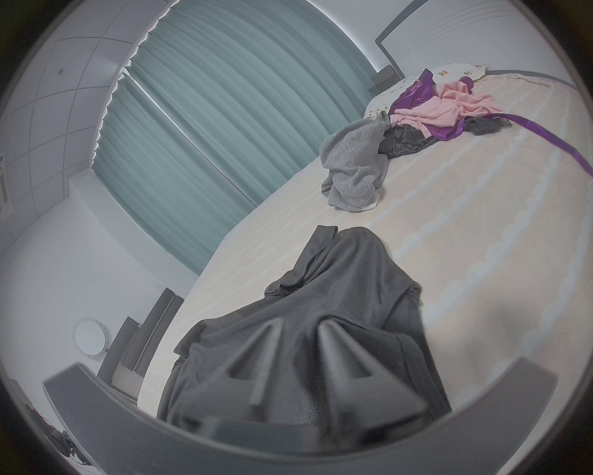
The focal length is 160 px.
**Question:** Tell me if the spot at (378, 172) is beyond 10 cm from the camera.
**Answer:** Yes

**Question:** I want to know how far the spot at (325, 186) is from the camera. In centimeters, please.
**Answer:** 42.3 cm

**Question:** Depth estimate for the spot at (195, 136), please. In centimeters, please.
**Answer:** 123.1 cm

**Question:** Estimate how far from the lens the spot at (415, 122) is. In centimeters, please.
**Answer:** 25.2 cm

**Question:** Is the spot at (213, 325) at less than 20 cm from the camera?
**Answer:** No

